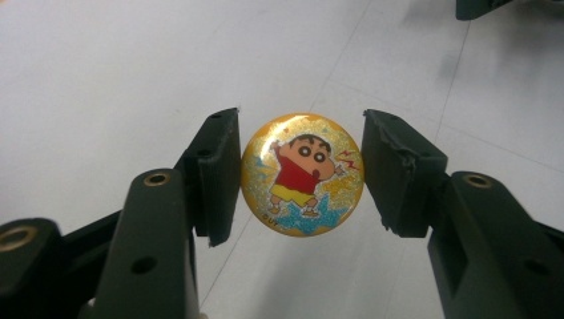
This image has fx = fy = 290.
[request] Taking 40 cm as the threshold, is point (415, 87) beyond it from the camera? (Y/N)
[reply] N
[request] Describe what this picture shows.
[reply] A black gripper holds a round, gold, glittery item with a cartoon character on it above a pale surface.
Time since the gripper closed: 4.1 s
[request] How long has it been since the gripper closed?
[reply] It has been 4.1 s since the gripper closed.
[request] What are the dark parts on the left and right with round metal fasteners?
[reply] The gripper's fingers
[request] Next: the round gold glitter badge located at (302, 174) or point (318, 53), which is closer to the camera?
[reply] round gold glitter badge located at (302, 174)
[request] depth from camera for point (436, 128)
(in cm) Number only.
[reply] 21.7
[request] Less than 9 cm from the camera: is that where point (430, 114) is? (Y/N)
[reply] N
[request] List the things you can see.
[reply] I can see a black two-fingered gripper, a round item with a cartoon on it, and a pale surface with thin lines.
